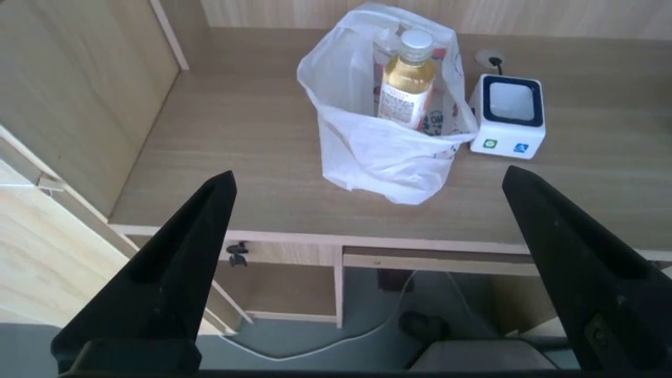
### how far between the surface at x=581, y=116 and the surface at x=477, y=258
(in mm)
About 292mm.

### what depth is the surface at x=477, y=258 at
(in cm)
About 53.0cm.

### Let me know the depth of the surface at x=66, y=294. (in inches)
About 27.8in.

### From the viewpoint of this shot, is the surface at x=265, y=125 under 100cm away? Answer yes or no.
Yes.

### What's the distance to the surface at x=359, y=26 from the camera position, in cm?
About 53.7cm.

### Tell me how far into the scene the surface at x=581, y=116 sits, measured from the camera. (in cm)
About 56.4cm.

